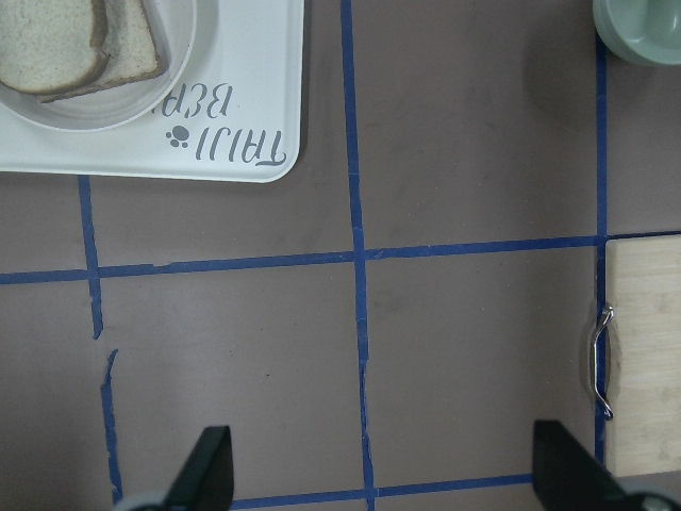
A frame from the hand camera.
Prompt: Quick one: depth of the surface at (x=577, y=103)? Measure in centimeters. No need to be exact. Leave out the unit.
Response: 46

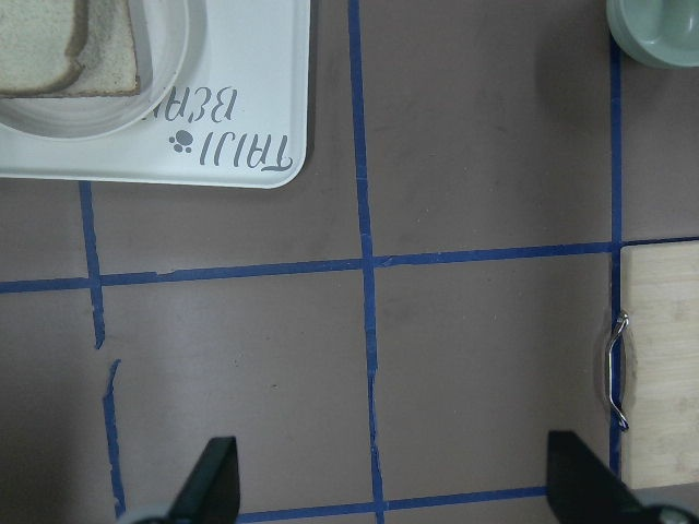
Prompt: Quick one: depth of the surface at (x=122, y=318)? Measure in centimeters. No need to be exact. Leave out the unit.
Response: 45

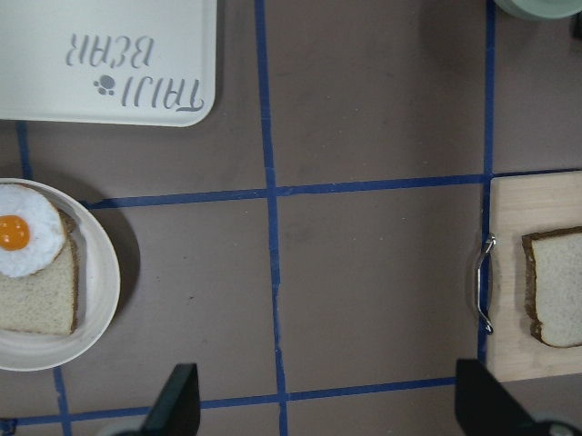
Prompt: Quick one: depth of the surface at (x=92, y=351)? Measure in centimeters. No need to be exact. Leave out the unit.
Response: 46

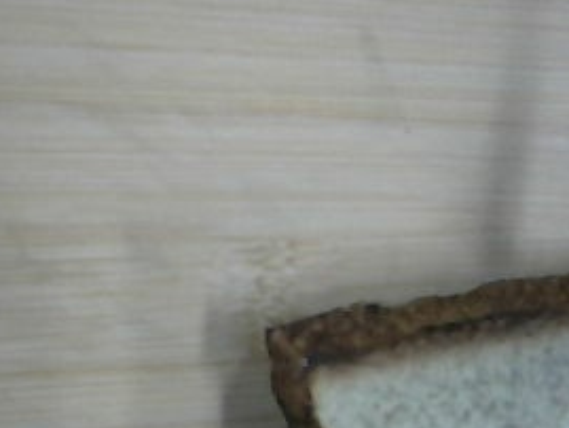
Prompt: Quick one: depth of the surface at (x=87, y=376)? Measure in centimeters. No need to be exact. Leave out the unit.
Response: 15

